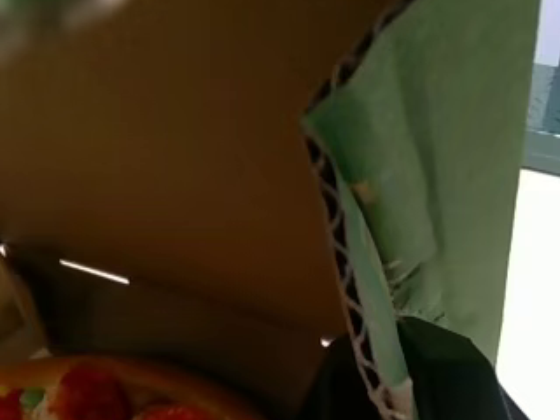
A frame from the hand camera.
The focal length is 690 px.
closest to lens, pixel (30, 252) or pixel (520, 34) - Pixel (520, 34)
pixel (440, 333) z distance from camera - 3.1 inches
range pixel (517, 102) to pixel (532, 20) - 0.4 inches
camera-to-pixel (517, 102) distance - 2.9 inches
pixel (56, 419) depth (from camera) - 8.7 inches
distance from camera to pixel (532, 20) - 2.6 inches
